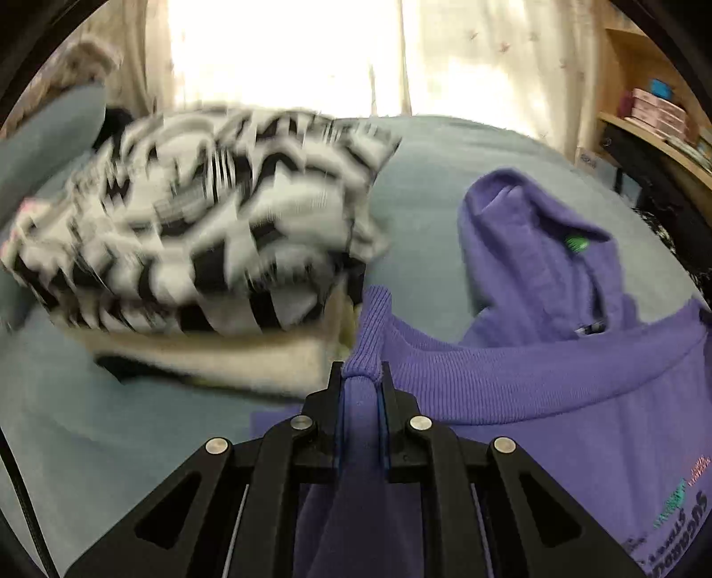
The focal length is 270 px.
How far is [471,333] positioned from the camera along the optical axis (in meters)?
0.192

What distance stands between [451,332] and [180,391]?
232mm

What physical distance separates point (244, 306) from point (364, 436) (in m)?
0.083

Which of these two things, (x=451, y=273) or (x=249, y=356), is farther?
(x=451, y=273)

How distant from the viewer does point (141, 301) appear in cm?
11.4

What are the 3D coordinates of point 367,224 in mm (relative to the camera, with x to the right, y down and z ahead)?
(7, -42, 145)

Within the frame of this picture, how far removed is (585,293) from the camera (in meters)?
0.218

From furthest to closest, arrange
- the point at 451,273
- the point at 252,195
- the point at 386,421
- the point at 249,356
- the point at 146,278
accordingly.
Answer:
1. the point at 451,273
2. the point at 249,356
3. the point at 252,195
4. the point at 146,278
5. the point at 386,421

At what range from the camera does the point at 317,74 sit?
755 millimetres

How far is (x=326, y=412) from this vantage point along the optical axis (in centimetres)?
8.4

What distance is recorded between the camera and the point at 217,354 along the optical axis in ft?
0.490

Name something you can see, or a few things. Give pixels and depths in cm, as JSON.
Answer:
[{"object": "purple hoodie", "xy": [556, 400], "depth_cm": 12.2}]

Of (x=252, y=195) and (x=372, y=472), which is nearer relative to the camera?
(x=372, y=472)

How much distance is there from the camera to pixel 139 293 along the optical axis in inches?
4.24

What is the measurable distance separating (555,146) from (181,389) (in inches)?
54.01

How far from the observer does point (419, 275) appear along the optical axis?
0.263 meters

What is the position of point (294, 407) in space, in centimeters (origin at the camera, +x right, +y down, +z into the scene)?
(-3.8, 6.7, 16.0)

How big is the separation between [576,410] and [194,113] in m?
0.436
